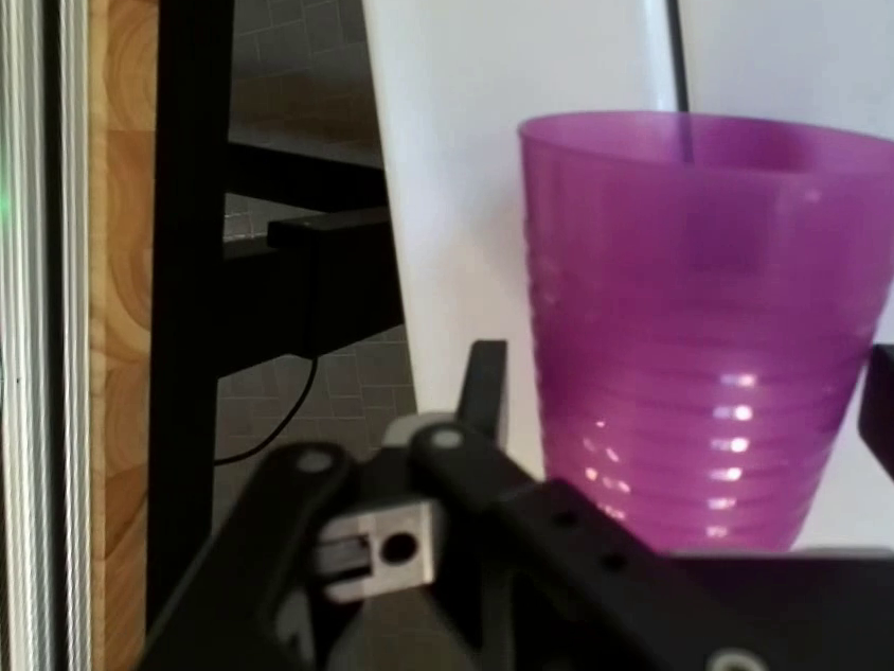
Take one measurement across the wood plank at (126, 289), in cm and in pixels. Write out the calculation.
Actual size ≈ 3.2 cm
Edge pixels: (90, 289), (150, 289)
Size in pixels = 150 − 90 = 60 px
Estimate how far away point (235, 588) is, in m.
0.087
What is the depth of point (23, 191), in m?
0.354
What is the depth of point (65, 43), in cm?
35.0
